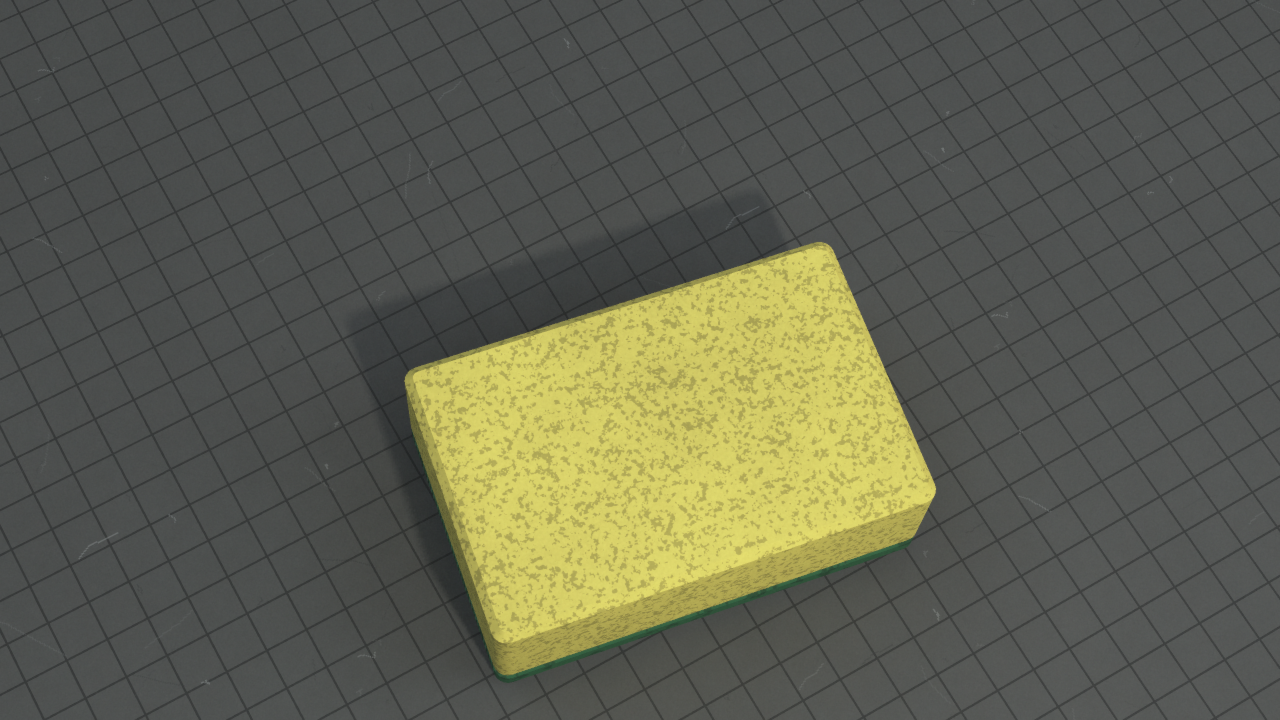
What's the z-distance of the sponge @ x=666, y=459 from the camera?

508 mm

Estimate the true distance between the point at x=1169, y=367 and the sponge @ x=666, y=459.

141 mm

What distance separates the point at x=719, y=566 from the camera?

500 mm

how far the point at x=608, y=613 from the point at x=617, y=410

47 mm

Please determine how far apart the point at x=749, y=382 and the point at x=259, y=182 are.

145 mm

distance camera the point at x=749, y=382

517 mm

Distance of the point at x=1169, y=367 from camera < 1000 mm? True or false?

true

